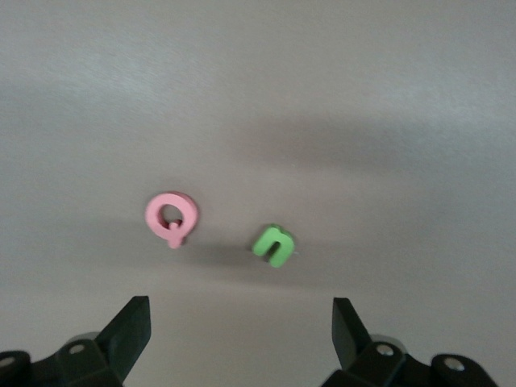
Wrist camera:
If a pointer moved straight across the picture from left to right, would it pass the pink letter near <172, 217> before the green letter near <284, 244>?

yes

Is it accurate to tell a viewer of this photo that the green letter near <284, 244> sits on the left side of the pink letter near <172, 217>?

no

